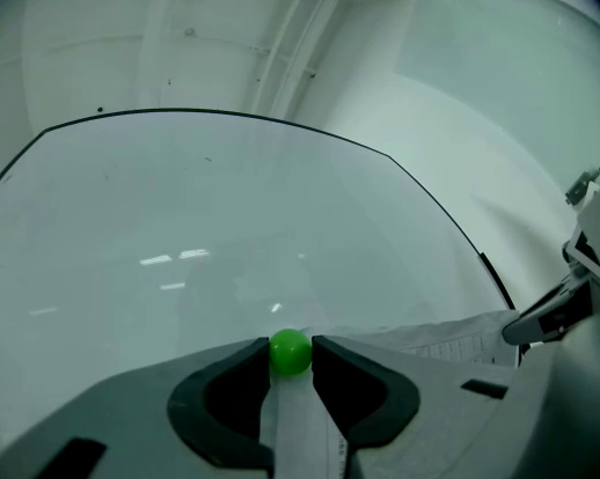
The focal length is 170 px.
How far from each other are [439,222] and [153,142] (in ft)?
2.20

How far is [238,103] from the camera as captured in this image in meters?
1.66

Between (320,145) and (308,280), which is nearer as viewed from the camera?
(308,280)

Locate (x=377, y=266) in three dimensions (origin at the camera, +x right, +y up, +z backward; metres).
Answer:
(0.092, -0.031, -0.198)

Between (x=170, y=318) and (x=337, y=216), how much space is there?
21.1 cm

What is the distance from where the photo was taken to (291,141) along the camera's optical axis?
1.182 ft

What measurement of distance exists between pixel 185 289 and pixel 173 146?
23.1 centimetres

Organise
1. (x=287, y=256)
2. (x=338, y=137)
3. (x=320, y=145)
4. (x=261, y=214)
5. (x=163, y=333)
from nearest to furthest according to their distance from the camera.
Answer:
(x=163, y=333) → (x=287, y=256) → (x=261, y=214) → (x=320, y=145) → (x=338, y=137)

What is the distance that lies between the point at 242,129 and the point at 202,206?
0.26 m

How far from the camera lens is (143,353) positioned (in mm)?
70

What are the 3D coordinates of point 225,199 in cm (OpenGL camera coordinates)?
(-8.0, 4.4, -17.7)

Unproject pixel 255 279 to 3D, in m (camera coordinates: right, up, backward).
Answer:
(-0.035, -0.032, -0.133)

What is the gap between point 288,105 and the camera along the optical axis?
1731 mm

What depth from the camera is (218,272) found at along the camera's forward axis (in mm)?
125

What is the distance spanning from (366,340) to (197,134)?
0.38m

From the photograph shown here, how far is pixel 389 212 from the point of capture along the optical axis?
0.31 meters

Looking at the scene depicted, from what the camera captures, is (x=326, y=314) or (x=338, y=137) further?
(x=338, y=137)

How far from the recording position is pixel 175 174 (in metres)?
0.17

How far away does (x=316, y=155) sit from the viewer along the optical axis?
0.36 m

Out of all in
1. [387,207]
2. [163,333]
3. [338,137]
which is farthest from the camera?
[338,137]

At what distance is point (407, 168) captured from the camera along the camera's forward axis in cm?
105.9

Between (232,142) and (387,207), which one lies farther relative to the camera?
(387,207)

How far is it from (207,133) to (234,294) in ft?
0.97
